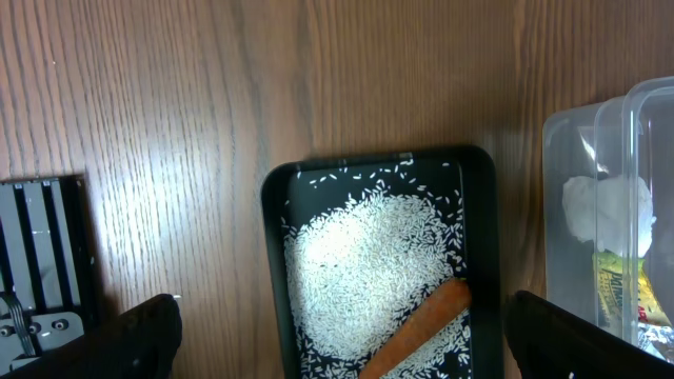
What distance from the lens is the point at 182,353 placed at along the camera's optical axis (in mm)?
305

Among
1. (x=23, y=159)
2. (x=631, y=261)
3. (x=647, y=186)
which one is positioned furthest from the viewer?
(x=647, y=186)

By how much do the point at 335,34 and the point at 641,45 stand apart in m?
0.290

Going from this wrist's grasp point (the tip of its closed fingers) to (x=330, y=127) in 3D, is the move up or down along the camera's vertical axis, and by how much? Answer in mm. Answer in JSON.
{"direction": "up", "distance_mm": 88}

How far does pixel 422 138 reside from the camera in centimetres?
30.7

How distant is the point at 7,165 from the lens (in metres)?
0.272

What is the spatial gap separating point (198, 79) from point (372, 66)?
146 millimetres

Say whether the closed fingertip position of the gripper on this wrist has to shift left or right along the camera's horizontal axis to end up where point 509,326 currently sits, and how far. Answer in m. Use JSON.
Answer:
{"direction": "right", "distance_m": 0.047}

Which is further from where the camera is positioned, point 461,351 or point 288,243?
point 461,351

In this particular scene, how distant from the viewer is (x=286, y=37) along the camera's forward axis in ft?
0.933

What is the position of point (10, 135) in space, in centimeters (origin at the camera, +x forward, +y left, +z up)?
(27.0, 26.3, 4.4)

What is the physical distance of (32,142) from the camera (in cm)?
27.3

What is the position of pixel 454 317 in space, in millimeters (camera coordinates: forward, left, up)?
(303, -102, -113)

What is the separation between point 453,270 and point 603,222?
0.416 feet

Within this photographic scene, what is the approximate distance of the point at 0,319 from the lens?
0.844 feet

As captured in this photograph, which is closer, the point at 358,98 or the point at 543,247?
the point at 358,98

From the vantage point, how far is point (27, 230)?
260mm

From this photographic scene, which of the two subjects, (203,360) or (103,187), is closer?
(103,187)

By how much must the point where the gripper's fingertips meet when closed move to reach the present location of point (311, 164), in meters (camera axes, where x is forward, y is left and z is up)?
(0.197, 0.023, 0.056)

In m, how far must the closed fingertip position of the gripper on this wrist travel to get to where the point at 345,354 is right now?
0.253

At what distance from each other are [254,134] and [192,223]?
9.4 cm

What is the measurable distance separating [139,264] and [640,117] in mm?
475

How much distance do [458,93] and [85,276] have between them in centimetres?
35.2

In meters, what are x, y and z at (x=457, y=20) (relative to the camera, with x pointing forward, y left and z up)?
(0.299, -0.104, 0.150)

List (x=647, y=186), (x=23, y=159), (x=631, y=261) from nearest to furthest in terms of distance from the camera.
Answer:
(x=631, y=261)
(x=23, y=159)
(x=647, y=186)

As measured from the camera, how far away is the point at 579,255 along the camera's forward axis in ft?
1.071

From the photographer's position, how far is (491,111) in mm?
311
